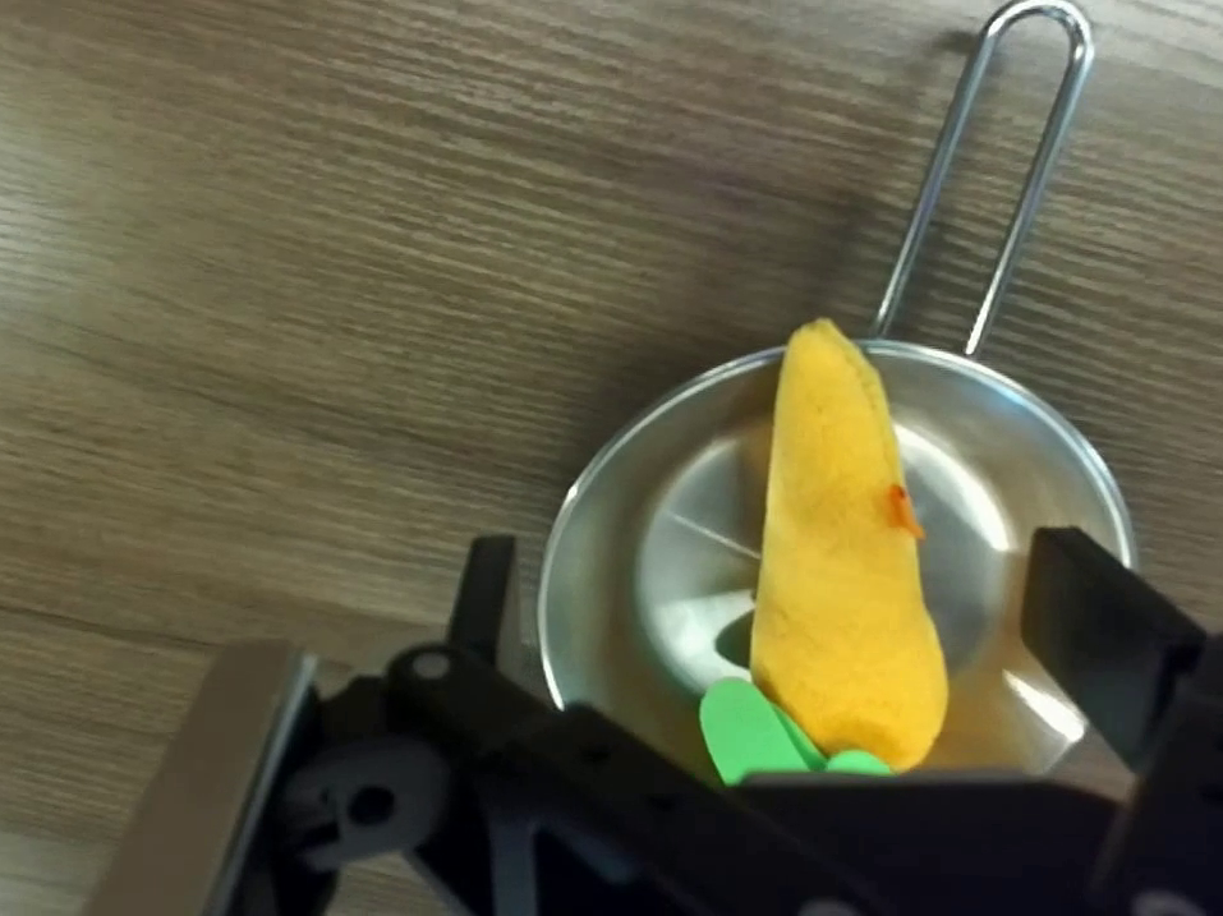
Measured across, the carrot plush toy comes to 35 mm.
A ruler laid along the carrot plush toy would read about 93 mm.
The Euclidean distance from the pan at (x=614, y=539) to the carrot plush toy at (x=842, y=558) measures 59 mm.
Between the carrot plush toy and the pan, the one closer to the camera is the carrot plush toy.
